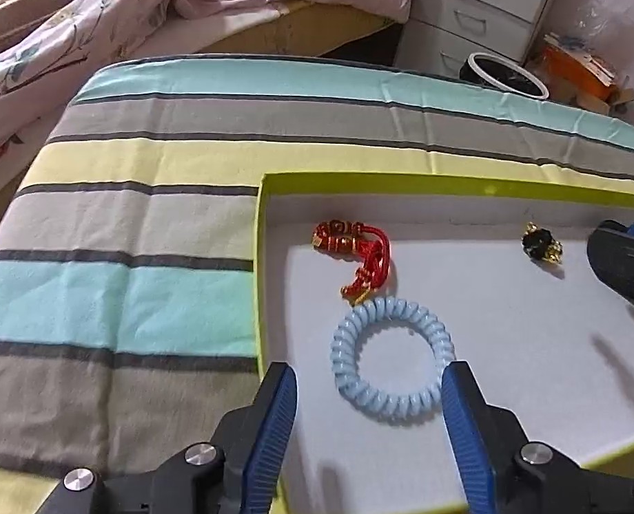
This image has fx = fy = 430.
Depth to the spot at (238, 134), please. around 26.5 cm
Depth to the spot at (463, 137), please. around 29.6 cm
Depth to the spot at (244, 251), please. around 20.5 cm
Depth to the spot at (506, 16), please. around 98.6 cm
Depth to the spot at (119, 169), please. around 23.2 cm
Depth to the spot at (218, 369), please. around 16.4 cm
